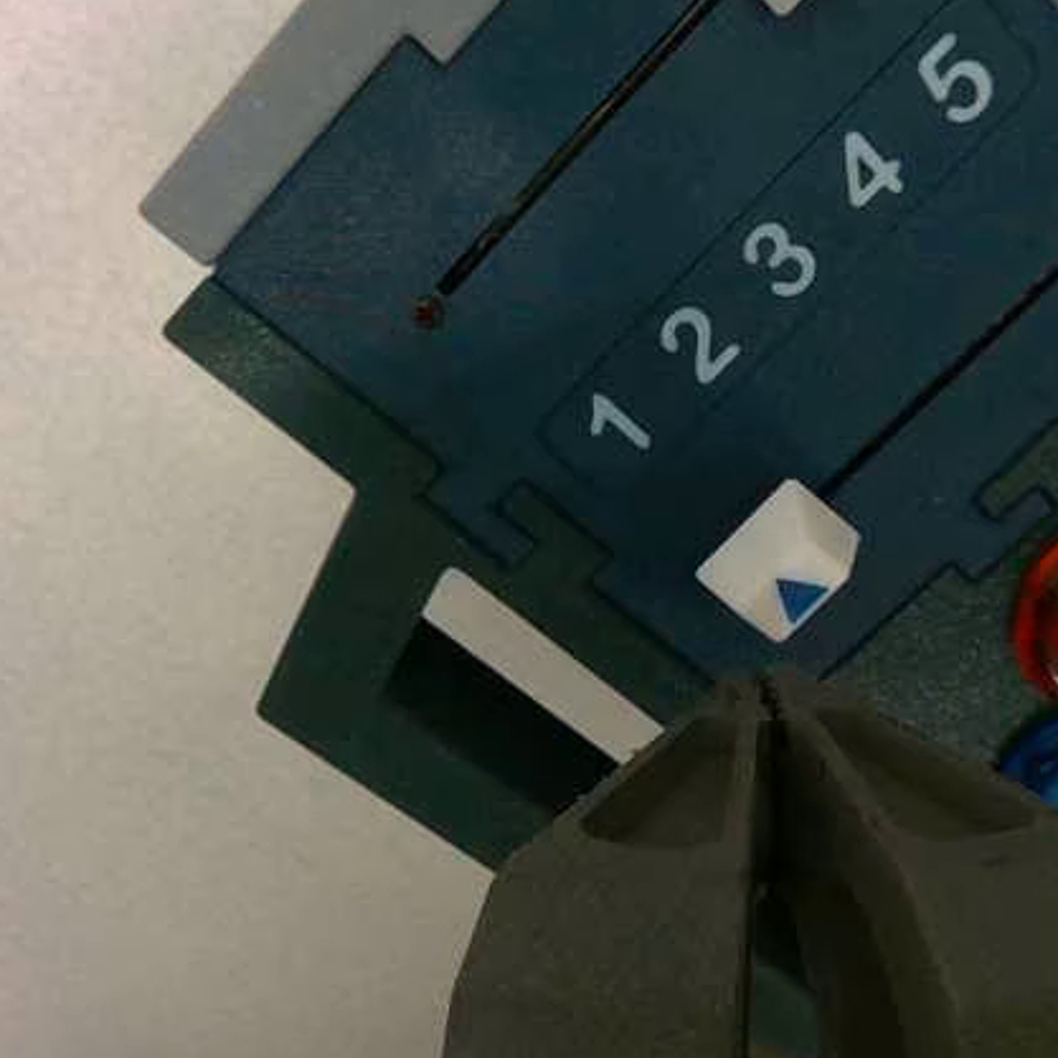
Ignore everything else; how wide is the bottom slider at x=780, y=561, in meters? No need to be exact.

Edge to edge, the bottom slider at x=780, y=561 spans 0.02m.

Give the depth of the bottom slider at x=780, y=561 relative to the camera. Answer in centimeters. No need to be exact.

The distance between the lens and the bottom slider at x=780, y=561 is 14cm.

